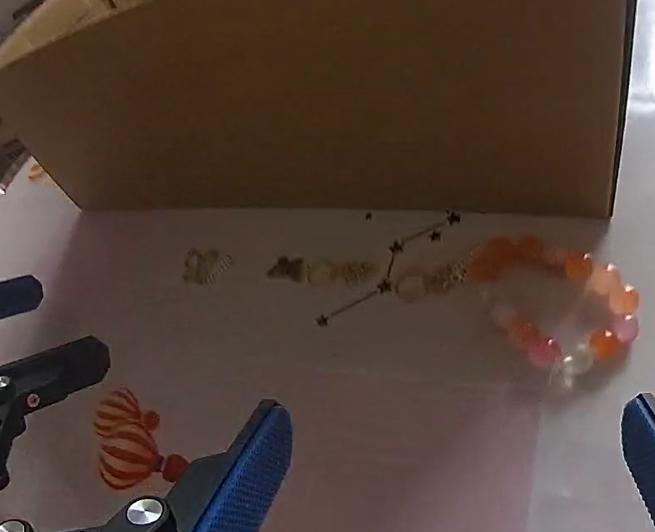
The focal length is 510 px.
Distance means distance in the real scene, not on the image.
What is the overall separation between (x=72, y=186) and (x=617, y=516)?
307mm

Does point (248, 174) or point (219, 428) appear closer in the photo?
point (219, 428)

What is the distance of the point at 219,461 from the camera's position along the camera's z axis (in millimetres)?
94

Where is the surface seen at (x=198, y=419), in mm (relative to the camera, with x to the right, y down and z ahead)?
(-51, 56, 184)

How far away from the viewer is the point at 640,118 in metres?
0.185

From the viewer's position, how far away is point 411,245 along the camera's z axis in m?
0.191

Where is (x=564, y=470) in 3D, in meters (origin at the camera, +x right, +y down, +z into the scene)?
(0.065, 0.059, 0.126)

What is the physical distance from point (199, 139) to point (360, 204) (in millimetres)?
72

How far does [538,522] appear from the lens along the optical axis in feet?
0.395

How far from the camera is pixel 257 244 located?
0.222 metres

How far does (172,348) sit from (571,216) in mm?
167

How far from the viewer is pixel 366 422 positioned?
0.159m

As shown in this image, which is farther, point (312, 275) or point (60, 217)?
point (60, 217)

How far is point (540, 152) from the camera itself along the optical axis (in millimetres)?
150

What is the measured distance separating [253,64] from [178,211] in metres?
0.122

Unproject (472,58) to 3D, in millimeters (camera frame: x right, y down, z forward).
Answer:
(37, -57, 127)

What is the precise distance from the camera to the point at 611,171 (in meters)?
0.145

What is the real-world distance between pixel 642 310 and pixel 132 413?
0.647 feet

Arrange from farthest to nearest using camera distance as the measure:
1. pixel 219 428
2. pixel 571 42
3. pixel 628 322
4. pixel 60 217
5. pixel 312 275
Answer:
pixel 60 217, pixel 312 275, pixel 219 428, pixel 628 322, pixel 571 42

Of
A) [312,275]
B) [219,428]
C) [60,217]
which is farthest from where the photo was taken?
[60,217]

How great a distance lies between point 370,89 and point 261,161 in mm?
67

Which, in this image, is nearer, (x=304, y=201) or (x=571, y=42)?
(x=571, y=42)

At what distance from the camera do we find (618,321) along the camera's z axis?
5.47 inches
